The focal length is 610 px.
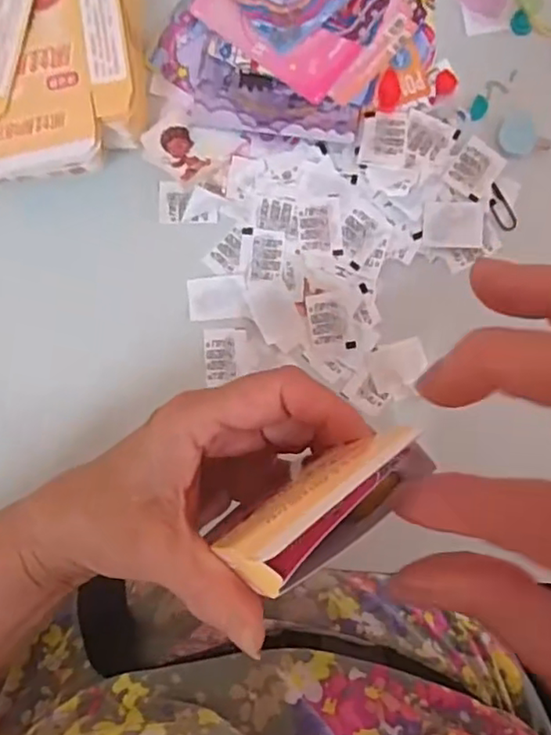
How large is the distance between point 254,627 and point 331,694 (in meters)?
0.08

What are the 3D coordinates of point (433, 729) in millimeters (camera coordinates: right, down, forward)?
(66, 151, 235)

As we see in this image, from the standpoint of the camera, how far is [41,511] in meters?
0.24

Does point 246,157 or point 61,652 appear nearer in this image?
point 61,652

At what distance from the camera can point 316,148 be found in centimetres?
34.3

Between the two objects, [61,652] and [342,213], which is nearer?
[61,652]

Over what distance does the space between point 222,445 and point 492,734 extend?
17.5 centimetres

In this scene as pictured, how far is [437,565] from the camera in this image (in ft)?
0.56

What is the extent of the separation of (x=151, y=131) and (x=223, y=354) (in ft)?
0.41

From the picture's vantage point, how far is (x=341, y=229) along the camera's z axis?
1.107 ft

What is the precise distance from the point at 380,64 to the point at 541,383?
262 mm

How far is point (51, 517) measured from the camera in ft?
0.79

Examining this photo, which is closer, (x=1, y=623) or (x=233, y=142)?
(x=1, y=623)

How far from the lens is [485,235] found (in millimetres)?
335

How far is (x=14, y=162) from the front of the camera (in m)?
0.32

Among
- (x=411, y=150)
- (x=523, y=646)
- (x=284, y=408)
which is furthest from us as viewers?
(x=411, y=150)

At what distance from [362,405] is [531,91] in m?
0.19

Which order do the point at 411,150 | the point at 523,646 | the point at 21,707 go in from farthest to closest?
the point at 411,150 → the point at 21,707 → the point at 523,646

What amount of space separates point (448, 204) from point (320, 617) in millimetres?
224

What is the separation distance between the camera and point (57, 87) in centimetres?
31.6

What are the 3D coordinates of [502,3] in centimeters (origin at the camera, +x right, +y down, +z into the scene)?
(12.4, -19.6, 35.1)

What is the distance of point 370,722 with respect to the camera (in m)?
0.23

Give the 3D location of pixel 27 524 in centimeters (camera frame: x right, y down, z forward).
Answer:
(-9.7, 6.3, 24.5)
